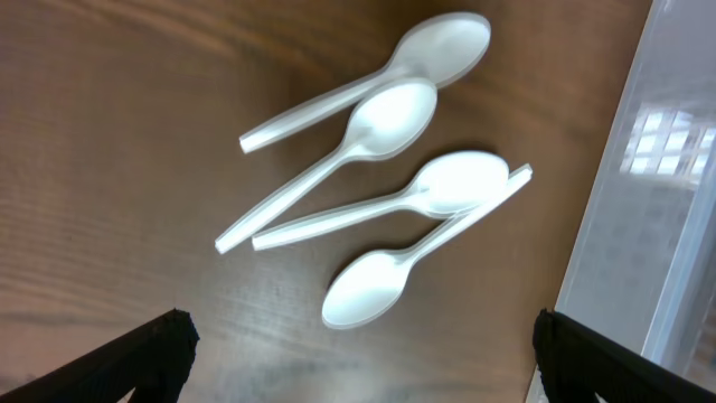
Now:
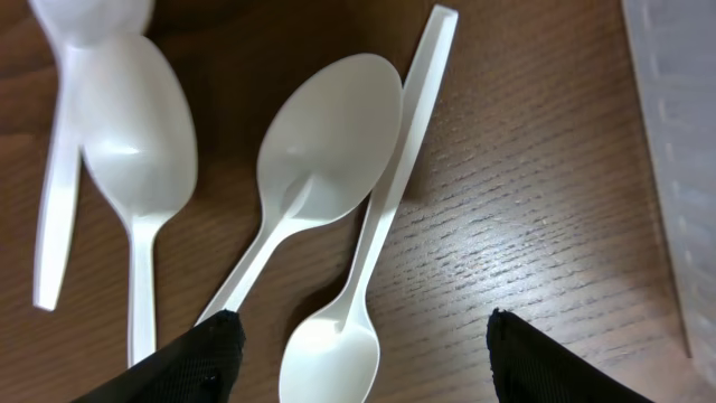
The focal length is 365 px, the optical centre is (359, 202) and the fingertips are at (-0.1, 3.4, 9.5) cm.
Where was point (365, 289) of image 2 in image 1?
[417, 256]
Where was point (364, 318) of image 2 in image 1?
[410, 268]
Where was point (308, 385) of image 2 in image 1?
[355, 289]
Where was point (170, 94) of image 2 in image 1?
[428, 118]
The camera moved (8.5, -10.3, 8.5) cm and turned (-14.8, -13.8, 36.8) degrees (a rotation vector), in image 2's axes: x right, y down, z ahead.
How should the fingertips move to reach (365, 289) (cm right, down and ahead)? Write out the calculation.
In image 1: (417, 256)
Lens distortion: small
Corrected for the turn = (417, 256) rotated by (14.8, 13.8, -36.8) degrees = (500, 89)
Disparity in y = 89 - 289 = -200 px
Pixels from centre = 89 - 202 = -113 px
Depth = (focal length × move down - pixels from centre × move ahead) / disparity = (365 × (-10.3) - (-113) × 8.5) / (-200) = (-3759.5 - (-960.5)) / (-200) = -2799 / (-200) = 14.0 cm
Right of the camera = (x - centre x) × depth / focal length = (365 - 359) × 14.0 / 365 = 0.2 cm
Down from the camera = (y - centre y) × depth / focal length = (289 - 202) × 14.0 / 365 = 3.3 cm
From the fingertips = (right, down, depth) - fingertips = (0.2, 3.3, 14.0) - (-0.1, 3.4, 9.5) = (0.3, -0.1, 4.5) cm
Between the fingers? no
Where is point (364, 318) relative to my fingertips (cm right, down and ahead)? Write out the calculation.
In image 1: (410, 268)
Lens distortion: small
Corrected for the turn = (410, 268) rotated by (14.8, 13.8, -36.8) degrees = (501, 104)
Disparity in y = 104 - 318 = -214 px
Pixels from centre = 104 - 202 = -98 px
Depth = (focal length × move down - pixels from centre × move ahead) / disparity = (365 × (-10.3) - (-98) × 8.5) / (-214) = (-3759.5 - (-833)) / (-214) = -2926.5 / (-214) = 13.7 cm
Right of the camera = (x - centre x) × depth / focal length = (364 - 359) × 13.7 / 365 = 0.2 cm
Down from the camera = (y - centre y) × depth / focal length = (318 - 202) × 13.7 / 365 = 4.4 cm
From the fingertips = (right, down, depth) - fingertips = (0.2, 4.4, 13.7) - (-0.1, 3.4, 9.5) = (0.3, 1.0, 4.2) cm
Between the fingers? no
